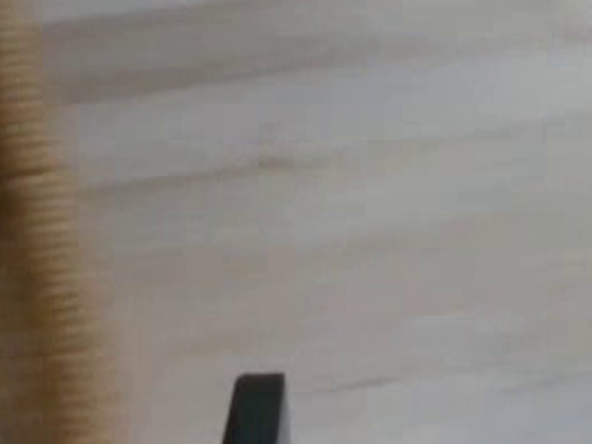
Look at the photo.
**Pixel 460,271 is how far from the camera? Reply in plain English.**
I'd say 35.1 cm.

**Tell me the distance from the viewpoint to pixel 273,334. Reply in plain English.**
34.4 cm, roughly.

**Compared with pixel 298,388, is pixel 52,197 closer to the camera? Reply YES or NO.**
YES

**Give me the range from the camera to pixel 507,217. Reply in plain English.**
35.5 cm or so.

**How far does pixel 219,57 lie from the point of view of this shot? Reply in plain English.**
Estimated at 36.4 cm.

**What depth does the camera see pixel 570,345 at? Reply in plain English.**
It's about 34.6 cm away.

